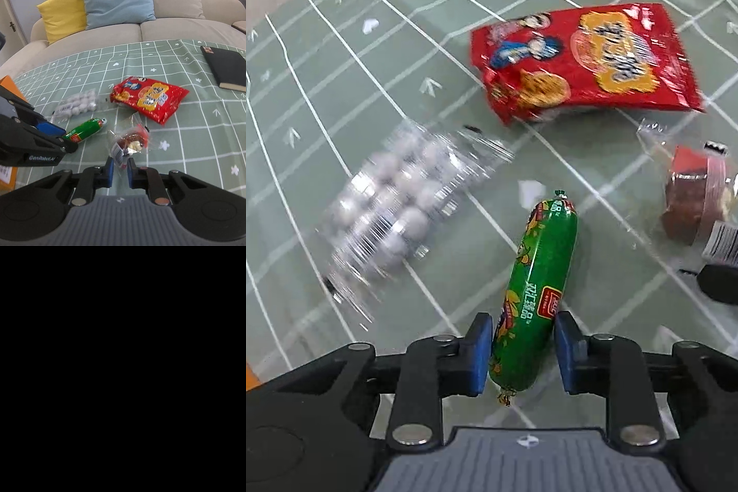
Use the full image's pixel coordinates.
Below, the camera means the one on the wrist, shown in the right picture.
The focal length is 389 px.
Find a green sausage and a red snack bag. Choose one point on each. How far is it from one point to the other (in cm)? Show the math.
Green sausage: pixel (536, 285), depth: about 14.7 cm
Red snack bag: pixel (586, 62), depth: about 18.5 cm
Gap across the image: about 11.1 cm
Depth gap = 18.5 - 14.7 = 3.8 cm
Total distance = sqrt(gap across the image^2 + depth gap^2) = sqrt(11.1^2 + 3.8^2) = 11.7 cm
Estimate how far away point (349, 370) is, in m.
0.079
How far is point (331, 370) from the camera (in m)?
0.081
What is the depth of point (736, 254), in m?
0.138
